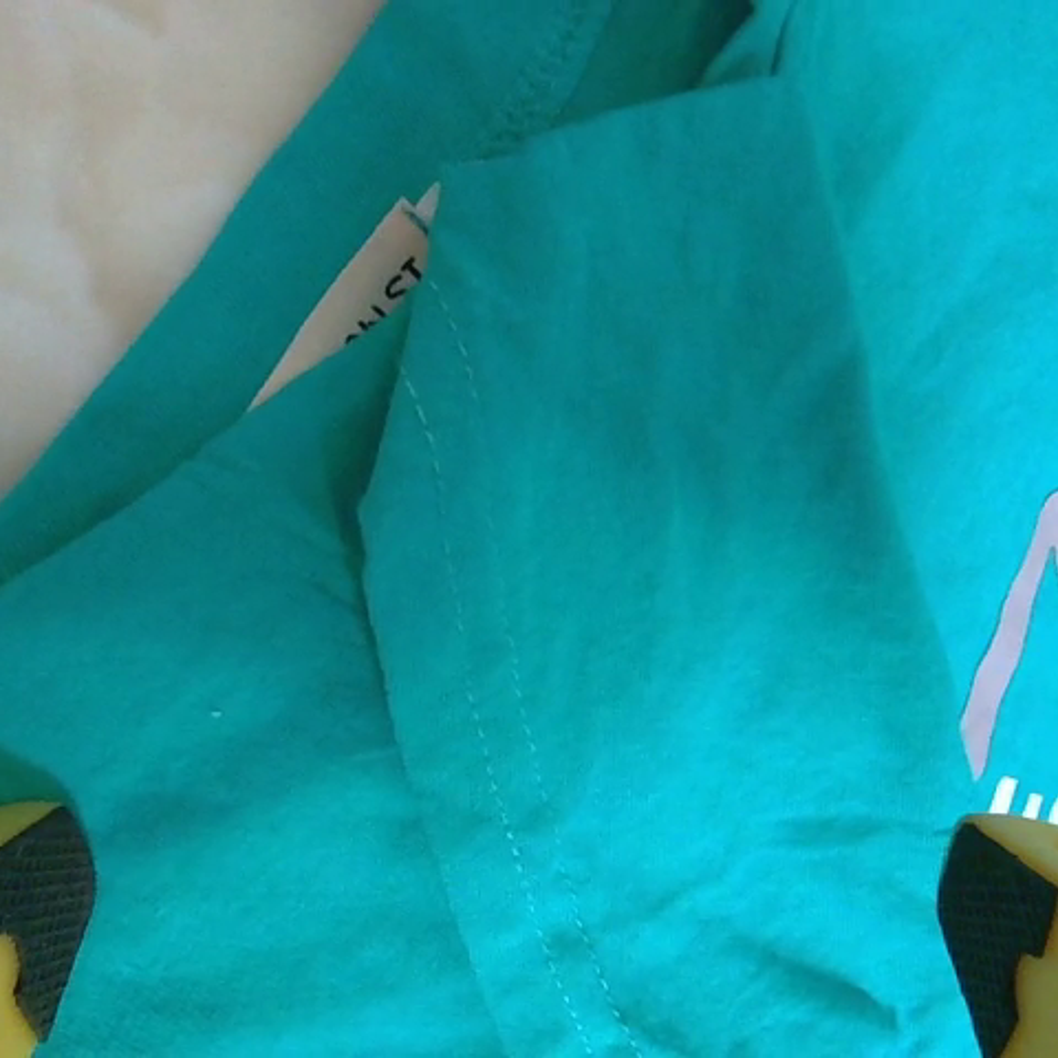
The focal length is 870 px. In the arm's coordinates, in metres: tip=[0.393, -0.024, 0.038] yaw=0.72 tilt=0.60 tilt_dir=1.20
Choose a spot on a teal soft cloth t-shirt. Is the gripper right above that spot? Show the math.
Teal soft cloth t-shirt: pixel (543, 688)
Going straight down, the gripper lands at: (417, 770)
Gap right in the picture ≈ 0.018 m
Gap up in the picture ≈ 0.008 m
Picture right, in the arm's axes = (cos(yaw), sin(yaw)) = (cos(0.72), sin(0.72)) = (0.752, 0.659)
Picture up, in the arm's axes = (-sin(yaw), cos(yaw)) = (-0.659, 0.752)
Move = gap right · picture right + gap up · picture up = 0.018 · (0.752, 0.659) + 0.008 · (-0.659, 0.752) = (0.008, 0.018) m
New position = tip + move = (0.393, -0.024) + (0.008, 0.018) = (0.401, -0.006) m
Distance to move = √(0.008² + 0.018²) = 0.01970 m
Lined up (within 0.02 m)? 0.01970 < 0.02, so yes
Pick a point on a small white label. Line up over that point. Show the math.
Small white label: pixel (380, 274)
Going straight down, the gripper lands at: (417, 770)
Gap right in the picture ≈ -0.003 m
Gap up in the picture ≈ 0.061 m
Picture right, in the arm's axes = (cos(yaw), sin(yaw)) = (cos(0.72), sin(0.72)) = (0.752, 0.659)
Picture up, in the arm's axes = (-sin(yaw), cos(yaw)) = (-0.659, 0.752)
Move = gap right · picture right + gap up · picture up = -0.003 · (0.752, 0.659) + 0.061 · (-0.659, 0.752) = (-0.042, 0.044) m
New position = tip + move = (0.393, -0.024) + (-0.042, 0.044) = (0.351, 0.020) m
Distance to move = √((-0.042)² + 0.044²) = 0.061 m
Lined up to begin with (within 0.02 m)? 0.061 ≥ 0.02, so no
